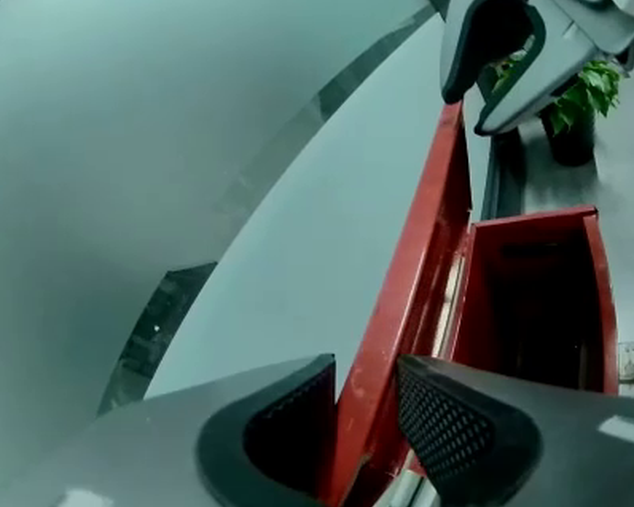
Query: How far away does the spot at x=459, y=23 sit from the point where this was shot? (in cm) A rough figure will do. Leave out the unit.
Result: 10
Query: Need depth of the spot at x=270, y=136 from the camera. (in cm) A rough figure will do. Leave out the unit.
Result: 28
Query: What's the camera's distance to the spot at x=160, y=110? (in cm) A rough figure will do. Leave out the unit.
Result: 21
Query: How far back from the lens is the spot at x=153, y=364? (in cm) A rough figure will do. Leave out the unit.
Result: 21
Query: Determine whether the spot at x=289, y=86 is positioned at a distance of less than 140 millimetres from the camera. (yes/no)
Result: no
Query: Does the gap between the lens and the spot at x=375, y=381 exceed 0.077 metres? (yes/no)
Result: yes
